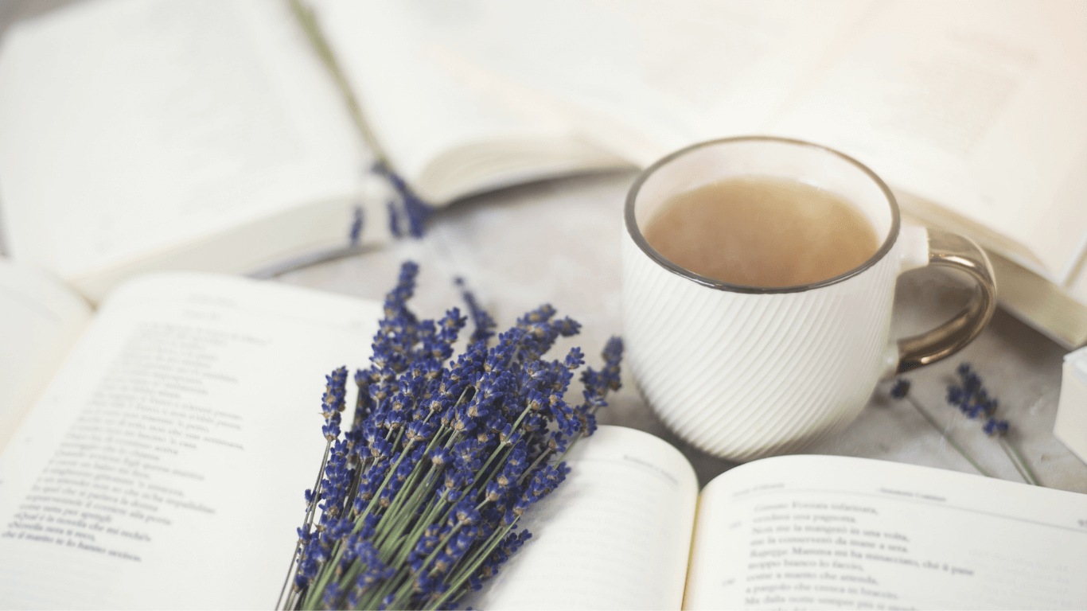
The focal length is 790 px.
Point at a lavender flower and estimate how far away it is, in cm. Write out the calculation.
Location: (437, 454)
Edge pixels: (309, 608), (555, 311)
Apparent span = sqrt((555 - 309)^2 + (608 - 311)^2) = 386 px
Real span ≈ 11.2 cm
Depth = focal length * real span / apparent span = 790 * 11.2 / 386 = 22.9 cm
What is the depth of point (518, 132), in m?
0.378
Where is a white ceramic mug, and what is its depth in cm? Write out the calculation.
Location: (778, 332)
Edge pixels: (625, 340), (991, 267)
Apparent span = sqrt((991 - 625)^2 + (340 - 267)^2) = 373 px
Real span ≈ 11.4 cm
Depth = focal length * real span / apparent span = 790 * 11.4 / 373 = 24.1 cm
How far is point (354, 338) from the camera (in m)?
0.301
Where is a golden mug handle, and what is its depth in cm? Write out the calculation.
Location: (965, 317)
Edge pixels: (932, 362), (973, 242)
Apparent span = sqrt((973 - 932)^2 + (362 - 242)^2) = 127 px
Real span ≈ 4.2 cm
Depth = focal length * real span / apparent span = 790 * 4.2 / 127 = 26.1 cm
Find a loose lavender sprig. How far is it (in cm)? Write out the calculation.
Location: (986, 409)
Edge pixels: (956, 368), (1036, 485)
Apparent span = sqrt((1036 - 956)^2 + (485 - 368)^2) = 142 px
Real span ≈ 5.1 cm
Depth = focal length * real span / apparent span = 790 * 5.1 / 142 = 28.4 cm
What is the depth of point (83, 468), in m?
0.263
